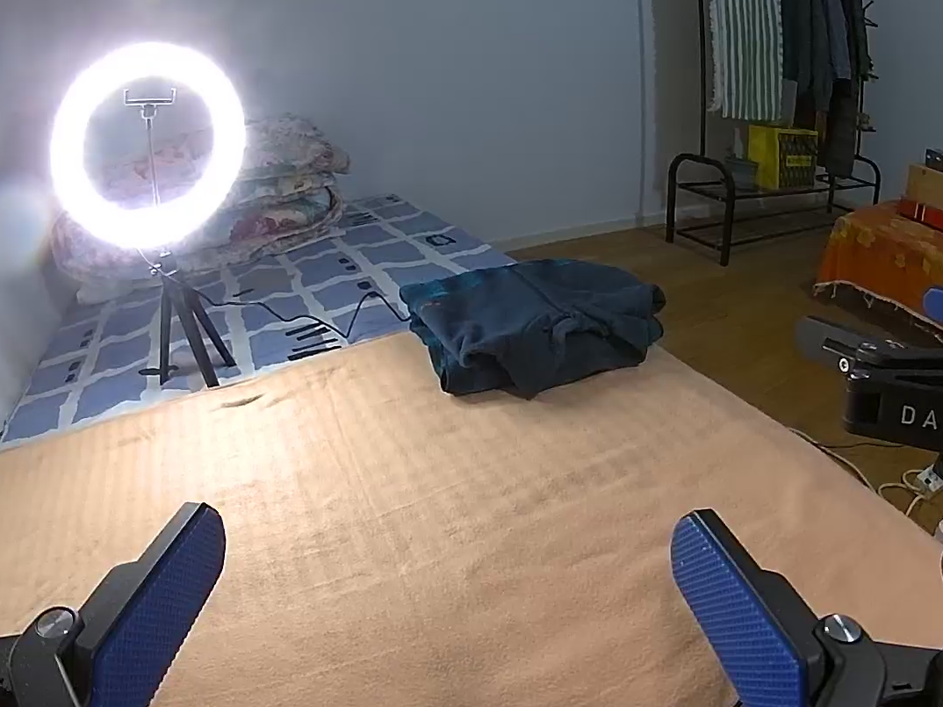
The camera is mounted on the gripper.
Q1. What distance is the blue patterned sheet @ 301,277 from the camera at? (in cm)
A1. 112.9 cm

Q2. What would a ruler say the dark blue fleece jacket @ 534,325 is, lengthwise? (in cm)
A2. 32.5 cm

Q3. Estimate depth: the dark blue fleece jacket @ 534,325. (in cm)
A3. 63.2 cm

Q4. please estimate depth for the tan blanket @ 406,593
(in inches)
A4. 15.7 in

